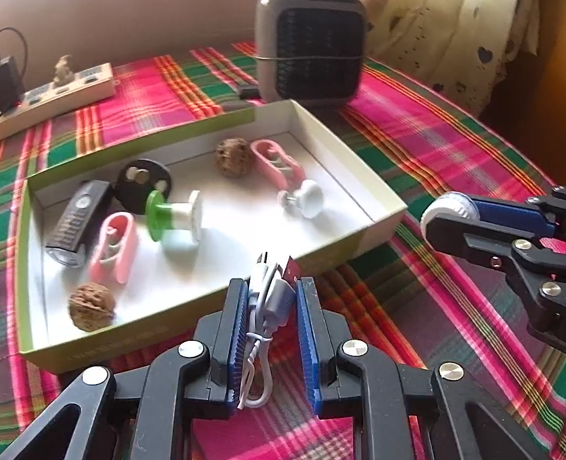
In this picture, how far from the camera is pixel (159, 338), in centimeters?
It's 15.2cm away.

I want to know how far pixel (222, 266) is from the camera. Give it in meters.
0.194m from the camera.

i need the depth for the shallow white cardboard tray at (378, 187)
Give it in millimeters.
The camera is 210mm from the shallow white cardboard tray at (378, 187).

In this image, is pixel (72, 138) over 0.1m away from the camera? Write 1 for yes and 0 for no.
1

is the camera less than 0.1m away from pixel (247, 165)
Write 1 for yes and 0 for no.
0

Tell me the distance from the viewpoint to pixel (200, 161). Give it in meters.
Around 0.252m.

